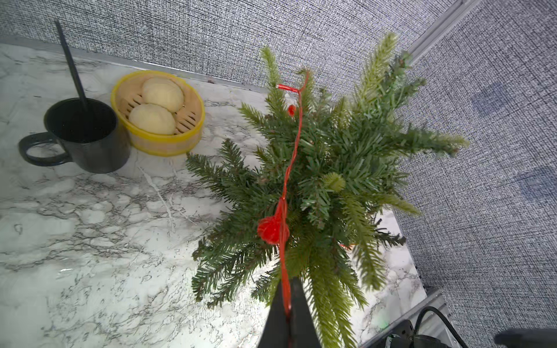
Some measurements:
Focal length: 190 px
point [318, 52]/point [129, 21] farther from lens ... Point [318, 52].
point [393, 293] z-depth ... 570 millimetres.
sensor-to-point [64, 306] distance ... 276 millimetres.
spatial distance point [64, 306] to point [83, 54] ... 471 millimetres.
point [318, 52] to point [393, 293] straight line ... 720 millimetres.
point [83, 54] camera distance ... 431 millimetres.
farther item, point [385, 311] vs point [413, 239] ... Point [413, 239].
